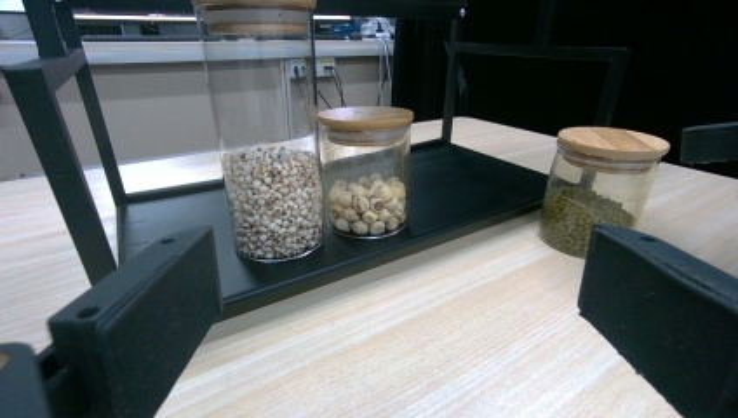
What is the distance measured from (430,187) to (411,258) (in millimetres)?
139

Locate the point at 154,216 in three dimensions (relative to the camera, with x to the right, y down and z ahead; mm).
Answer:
(-201, 7, 352)

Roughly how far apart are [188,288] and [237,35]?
17.9cm

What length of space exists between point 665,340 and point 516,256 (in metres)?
0.247

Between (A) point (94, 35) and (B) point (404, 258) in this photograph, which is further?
(A) point (94, 35)

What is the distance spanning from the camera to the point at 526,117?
1097mm

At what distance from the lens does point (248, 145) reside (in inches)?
9.25

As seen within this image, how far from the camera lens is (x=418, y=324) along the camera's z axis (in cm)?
23.2

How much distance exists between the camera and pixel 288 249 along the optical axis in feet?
0.866

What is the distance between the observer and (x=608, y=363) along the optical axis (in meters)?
0.206

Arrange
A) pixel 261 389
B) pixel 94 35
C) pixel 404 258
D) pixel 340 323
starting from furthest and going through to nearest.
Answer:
pixel 94 35 → pixel 404 258 → pixel 340 323 → pixel 261 389

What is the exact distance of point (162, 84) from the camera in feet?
5.605

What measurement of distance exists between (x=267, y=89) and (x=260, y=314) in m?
0.138

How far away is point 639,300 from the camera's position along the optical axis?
7.6 centimetres

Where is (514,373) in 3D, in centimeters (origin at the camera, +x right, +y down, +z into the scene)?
(7.7, 8.7, 19.9)

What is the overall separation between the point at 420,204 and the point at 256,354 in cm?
22.1

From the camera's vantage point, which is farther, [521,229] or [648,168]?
[521,229]

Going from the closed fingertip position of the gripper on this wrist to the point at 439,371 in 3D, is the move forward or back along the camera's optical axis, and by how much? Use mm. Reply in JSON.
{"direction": "forward", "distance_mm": 85}

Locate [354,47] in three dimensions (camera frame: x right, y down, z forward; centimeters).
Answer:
(-8.1, -87.3, 204.0)

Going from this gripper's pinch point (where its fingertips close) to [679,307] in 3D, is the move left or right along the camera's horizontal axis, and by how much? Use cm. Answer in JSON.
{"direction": "right", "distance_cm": 4.6}

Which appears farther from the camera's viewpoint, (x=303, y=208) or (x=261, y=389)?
(x=303, y=208)

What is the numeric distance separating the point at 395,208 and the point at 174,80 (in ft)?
5.861

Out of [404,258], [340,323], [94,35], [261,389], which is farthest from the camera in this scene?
[94,35]

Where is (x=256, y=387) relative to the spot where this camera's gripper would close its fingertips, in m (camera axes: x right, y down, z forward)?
(-0.066, 0.081, 0.074)

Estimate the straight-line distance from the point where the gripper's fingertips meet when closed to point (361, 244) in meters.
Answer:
0.190

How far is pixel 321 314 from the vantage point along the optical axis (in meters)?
0.239

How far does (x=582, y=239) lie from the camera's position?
300 mm
